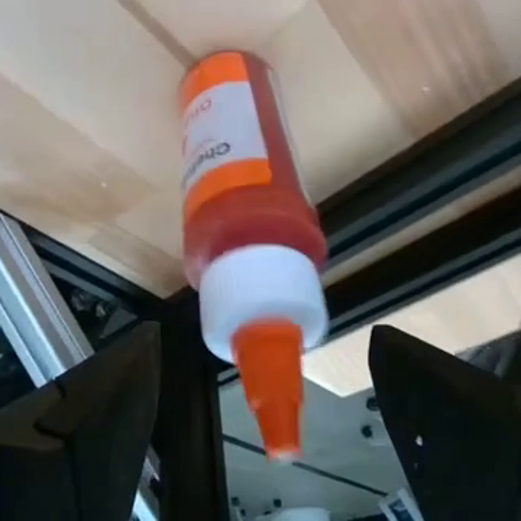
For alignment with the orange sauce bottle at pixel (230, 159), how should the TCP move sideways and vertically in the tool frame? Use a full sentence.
The in-plane displacement between the gripper axis and the orange sauce bottle amounts to 9 mm to the left and 38 mm up.

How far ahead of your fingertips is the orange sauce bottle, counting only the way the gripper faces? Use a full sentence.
Along the tool axis, the orange sauce bottle sits beyond the tool tip by 23 mm.

